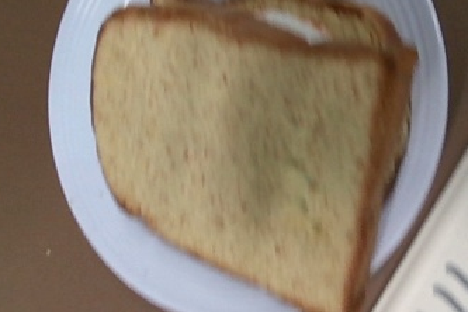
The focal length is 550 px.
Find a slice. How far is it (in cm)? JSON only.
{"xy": [248, 138], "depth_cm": 21.8}
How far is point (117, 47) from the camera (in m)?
0.233
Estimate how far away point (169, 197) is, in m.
0.251
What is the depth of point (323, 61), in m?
0.197
